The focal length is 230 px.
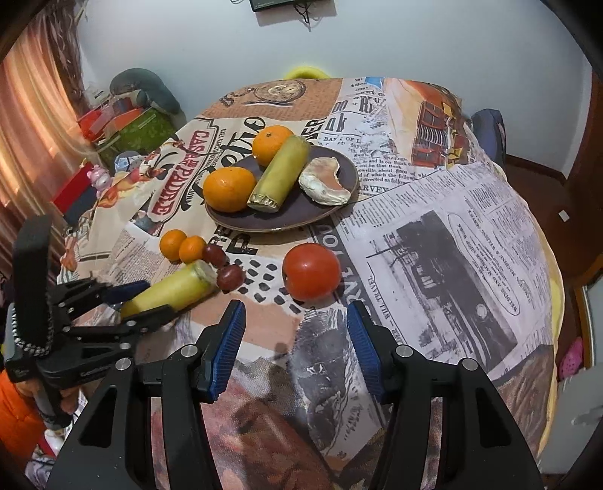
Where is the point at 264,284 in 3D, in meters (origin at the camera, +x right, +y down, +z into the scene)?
(-0.028, 0.032, 0.212)

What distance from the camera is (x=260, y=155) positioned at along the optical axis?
0.992 feet

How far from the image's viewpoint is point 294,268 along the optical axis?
0.17 meters

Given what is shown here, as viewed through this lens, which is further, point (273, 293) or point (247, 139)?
point (247, 139)

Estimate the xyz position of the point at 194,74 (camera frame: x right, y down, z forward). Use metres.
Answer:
(-0.637, -1.114, 1.066)

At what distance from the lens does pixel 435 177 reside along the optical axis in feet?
0.84

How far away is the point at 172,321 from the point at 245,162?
250 millimetres

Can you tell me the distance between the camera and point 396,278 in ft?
0.64

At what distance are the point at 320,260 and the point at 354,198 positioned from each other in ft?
0.40

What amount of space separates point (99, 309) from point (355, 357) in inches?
11.83

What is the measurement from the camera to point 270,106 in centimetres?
45.9

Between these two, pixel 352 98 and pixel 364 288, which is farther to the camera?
pixel 352 98

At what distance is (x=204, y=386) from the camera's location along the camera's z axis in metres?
0.06

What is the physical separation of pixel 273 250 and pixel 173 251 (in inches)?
4.62

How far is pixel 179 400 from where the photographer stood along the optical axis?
0.167 ft

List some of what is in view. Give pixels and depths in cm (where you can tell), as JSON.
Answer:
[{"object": "dark plate", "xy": [302, 211], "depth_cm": 25.4}, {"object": "white wall", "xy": [377, 38]}, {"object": "red tomato", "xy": [311, 275], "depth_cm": 17.2}, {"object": "newspaper-print cloth", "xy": [433, 234], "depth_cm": 20.9}]

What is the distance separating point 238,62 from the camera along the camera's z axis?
3.282 feet

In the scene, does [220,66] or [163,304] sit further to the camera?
[220,66]
